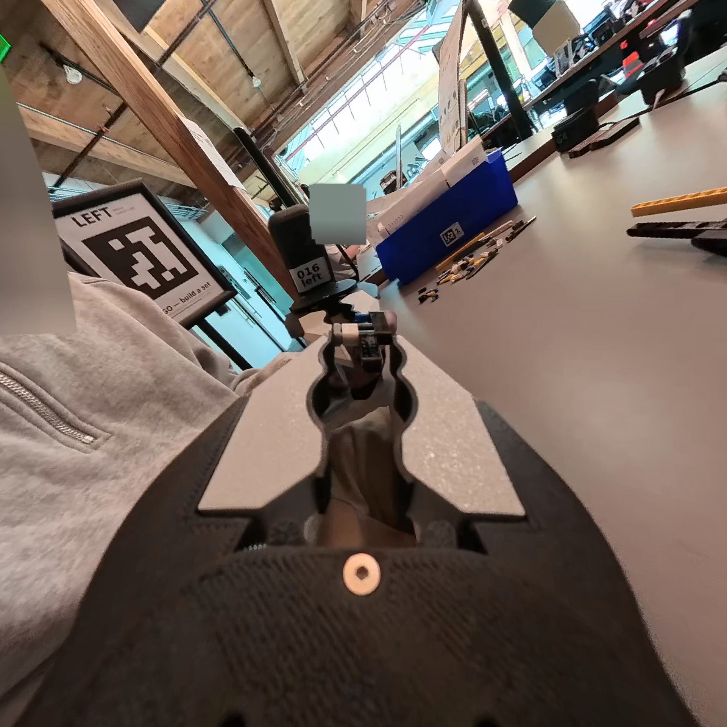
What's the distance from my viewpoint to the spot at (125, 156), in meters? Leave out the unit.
3.744
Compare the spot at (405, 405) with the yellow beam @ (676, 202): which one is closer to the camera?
spot at (405, 405)
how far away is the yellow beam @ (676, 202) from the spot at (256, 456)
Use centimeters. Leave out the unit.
32.3
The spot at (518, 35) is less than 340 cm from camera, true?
No.
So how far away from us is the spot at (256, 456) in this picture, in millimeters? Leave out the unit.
75
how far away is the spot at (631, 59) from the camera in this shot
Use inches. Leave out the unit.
101.3
